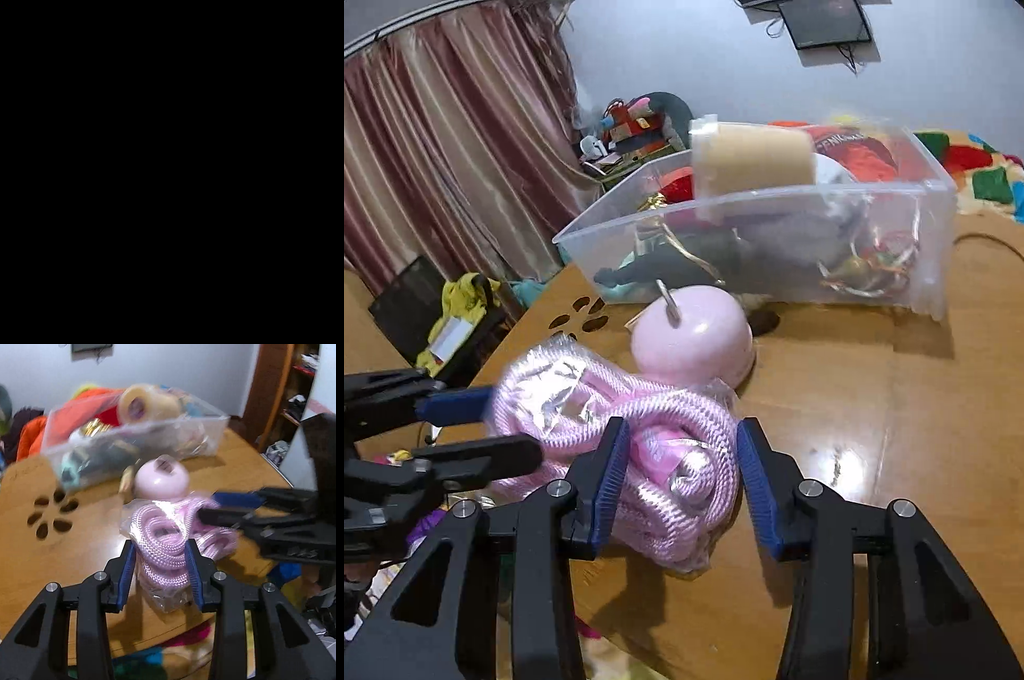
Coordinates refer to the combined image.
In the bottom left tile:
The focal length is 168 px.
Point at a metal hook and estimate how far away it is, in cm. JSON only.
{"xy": [161, 481], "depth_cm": 17.4}
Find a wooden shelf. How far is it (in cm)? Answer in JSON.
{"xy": [284, 394], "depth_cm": 90.7}
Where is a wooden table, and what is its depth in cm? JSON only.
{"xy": [25, 557], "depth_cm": 13.6}
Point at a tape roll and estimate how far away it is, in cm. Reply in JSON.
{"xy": [147, 405], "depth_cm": 17.7}
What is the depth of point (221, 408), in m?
2.04
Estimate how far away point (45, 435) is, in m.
0.16
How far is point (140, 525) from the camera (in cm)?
12.3
